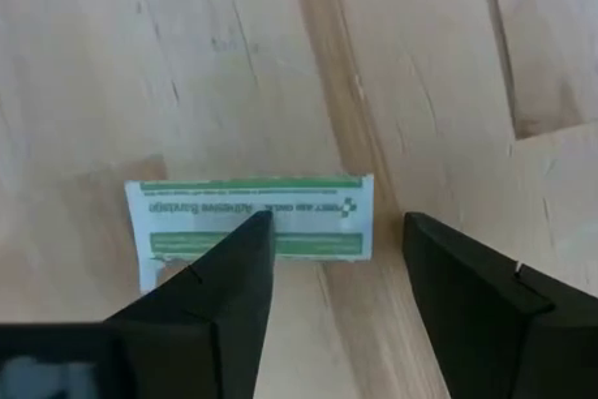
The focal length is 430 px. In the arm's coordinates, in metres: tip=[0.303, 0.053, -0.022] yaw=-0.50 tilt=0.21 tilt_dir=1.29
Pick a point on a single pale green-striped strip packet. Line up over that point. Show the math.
Single pale green-striped strip packet: pixel (319, 223)
Going straight down, the gripper lands at: (350, 237)
Gap right in the picture: about -0.007 m
Gap up in the picture: about 0.007 m
Picture right, in the arm's axes = (cos(yaw), sin(yaw)) = (cos(-0.50), sin(-0.50)) = (0.878, -0.479)
Picture up, in the arm's axes = (-sin(yaw), cos(yaw)) = (0.479, 0.878)
Move = gap right * picture right + gap up * picture up = -0.007 * (0.878, -0.479) + 0.007 * (0.479, 0.878) = (-0.003, 0.009) m
Target = tip + move = (0.303, 0.053) + (-0.003, 0.009) = (0.300, 0.062) m
Length of the move = sqrt((-0.003)^2 + 0.009^2) = 0.009 m
Lined up before moving (within 0.02 m)? 0.009 < 0.02, so yes
